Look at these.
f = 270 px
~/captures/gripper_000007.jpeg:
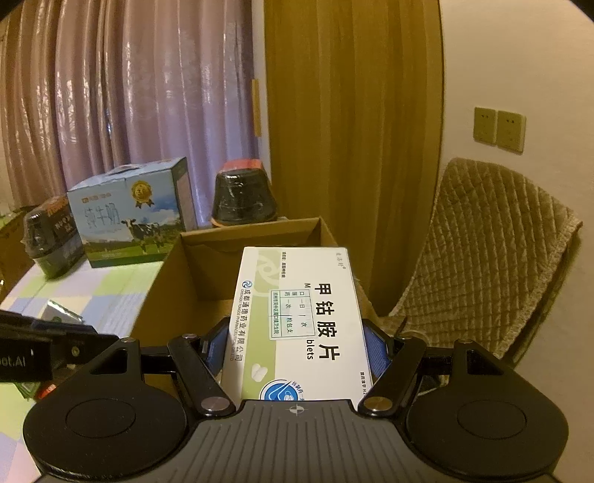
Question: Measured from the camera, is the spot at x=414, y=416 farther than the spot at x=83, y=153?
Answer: Nope.

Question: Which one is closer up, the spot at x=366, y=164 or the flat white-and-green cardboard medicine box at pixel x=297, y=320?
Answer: The flat white-and-green cardboard medicine box at pixel x=297, y=320.

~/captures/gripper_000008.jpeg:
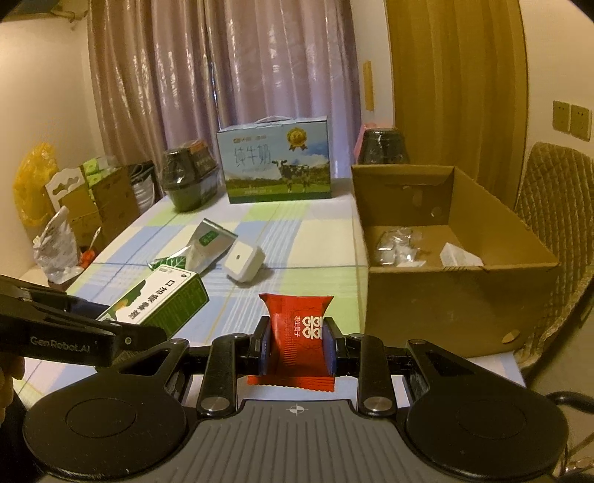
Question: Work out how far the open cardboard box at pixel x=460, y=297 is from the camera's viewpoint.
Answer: About 21.3 centimeters.

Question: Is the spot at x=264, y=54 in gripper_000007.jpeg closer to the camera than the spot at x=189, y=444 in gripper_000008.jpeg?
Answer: Nope.

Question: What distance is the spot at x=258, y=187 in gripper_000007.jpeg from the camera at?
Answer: About 48.3 centimeters.

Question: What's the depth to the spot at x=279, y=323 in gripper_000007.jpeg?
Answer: About 12.2 centimeters.

